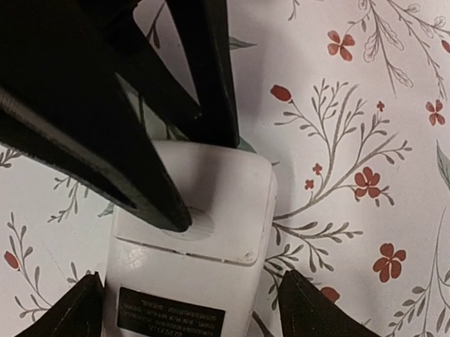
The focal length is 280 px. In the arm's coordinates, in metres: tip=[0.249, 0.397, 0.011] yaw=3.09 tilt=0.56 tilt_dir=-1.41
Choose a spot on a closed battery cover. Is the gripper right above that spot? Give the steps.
Closed battery cover: pixel (239, 195)
Going straight down, the gripper lands at: (190, 289)
Gap right in the picture ≈ 0.017 m
Gap up in the picture ≈ 0.035 m
Picture right, in the arm's axes = (cos(yaw), sin(yaw)) = (cos(3.09), sin(3.09)) = (-0.999, 0.052)
Picture up, in the arm's axes = (-sin(yaw), cos(yaw)) = (-0.052, -0.999)
Move = gap right × picture right + gap up × picture up = 0.017 × (-0.999, 0.052) + 0.035 × (-0.052, -0.999) = (-0.019, -0.034) m
New position = tip + move = (0.249, 0.397) + (-0.019, -0.034) = (0.230, 0.363) m
Distance to move = √((-0.019)² + (-0.034)²) = 0.039 m
Lined up (within 0.02 m)? 0.039 ≥ 0.02, so no
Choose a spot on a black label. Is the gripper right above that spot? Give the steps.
Black label: pixel (169, 316)
Going straight down, the gripper lands at: (190, 289)
Gap right in the picture ≈ -0.006 m
Gap up in the picture ≈ -0.006 m
Picture right, in the arm's axes = (cos(yaw), sin(yaw)) = (cos(3.09), sin(3.09)) = (-0.999, 0.052)
Picture up, in the arm's axes = (-sin(yaw), cos(yaw)) = (-0.052, -0.999)
Move = gap right × picture right + gap up × picture up = -0.006 × (-0.999, 0.052) + (-0.006) × (-0.052, -0.999) = (0.006, 0.006) m
New position = tip + move = (0.249, 0.397) + (0.006, 0.006) = (0.255, 0.403) m
Distance to move = √(0.006² + 0.006²) = 0.008 m
Lined up (within 0.02 m)? 0.008 < 0.02, so yes
